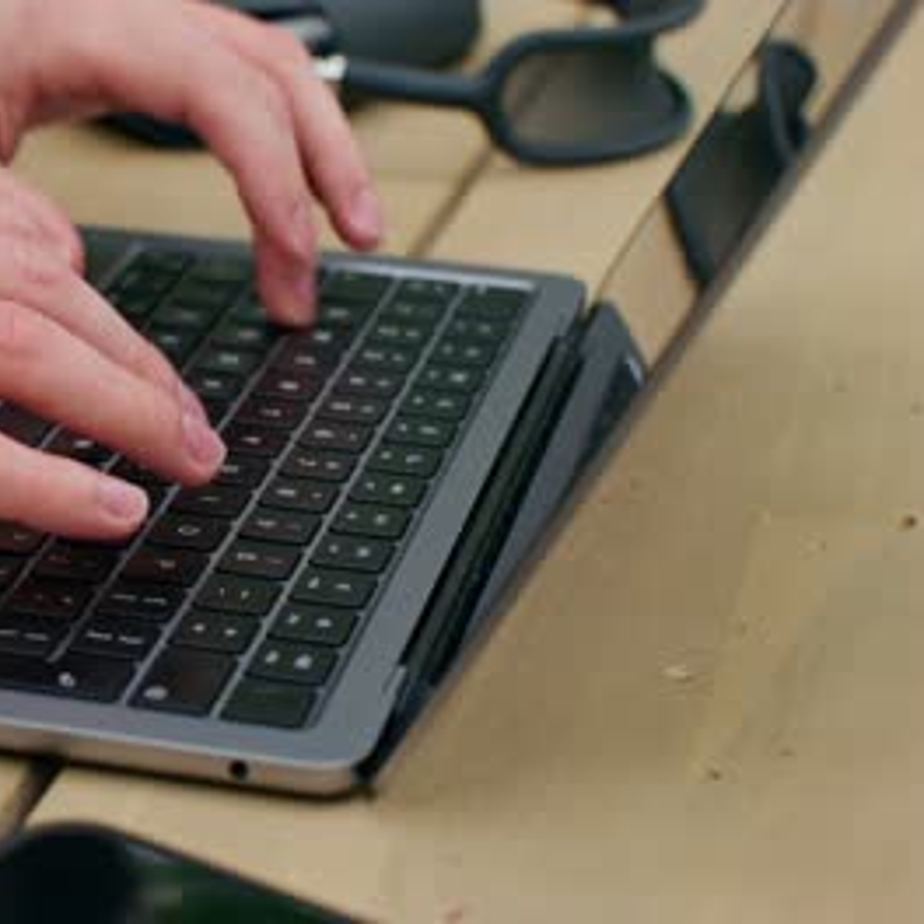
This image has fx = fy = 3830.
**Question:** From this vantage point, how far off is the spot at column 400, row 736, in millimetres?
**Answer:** About 807 mm.

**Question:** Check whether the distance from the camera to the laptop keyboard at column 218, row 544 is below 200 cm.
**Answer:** yes

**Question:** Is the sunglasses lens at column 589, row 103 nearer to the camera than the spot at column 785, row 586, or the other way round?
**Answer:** I'd say the spot at column 785, row 586.

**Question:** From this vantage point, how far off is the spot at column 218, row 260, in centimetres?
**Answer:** Somewhere near 104.8 cm.

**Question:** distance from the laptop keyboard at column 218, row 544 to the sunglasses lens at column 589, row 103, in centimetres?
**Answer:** roughly 34.1 cm

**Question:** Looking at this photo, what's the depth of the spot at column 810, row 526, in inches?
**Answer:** 36.0 in.

